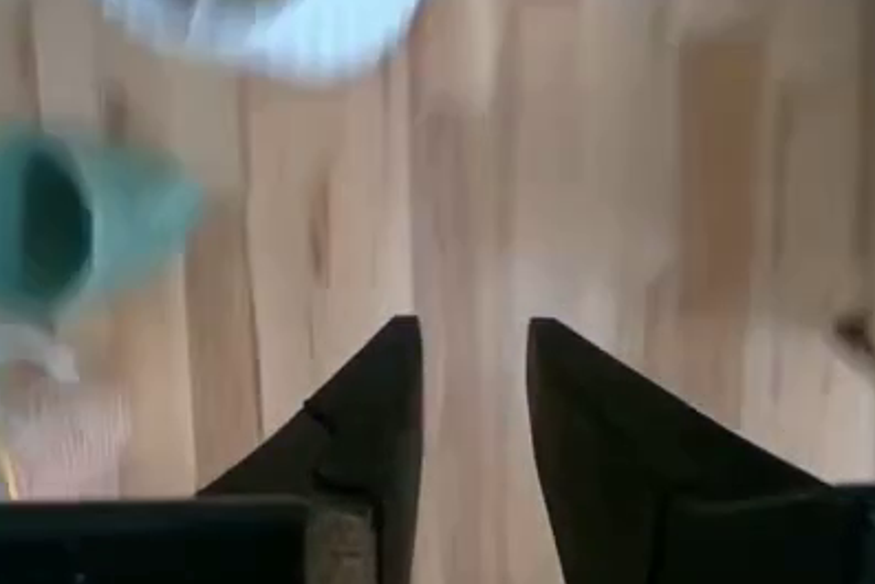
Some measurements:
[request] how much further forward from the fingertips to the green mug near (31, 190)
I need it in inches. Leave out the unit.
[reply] 10.1
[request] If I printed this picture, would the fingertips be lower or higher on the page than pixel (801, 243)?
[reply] lower
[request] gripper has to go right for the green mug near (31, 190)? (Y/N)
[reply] N
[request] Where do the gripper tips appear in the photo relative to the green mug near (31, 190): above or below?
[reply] below
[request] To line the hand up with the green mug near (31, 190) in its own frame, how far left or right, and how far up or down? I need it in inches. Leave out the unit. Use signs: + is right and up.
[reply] (-8.2, -2.2)
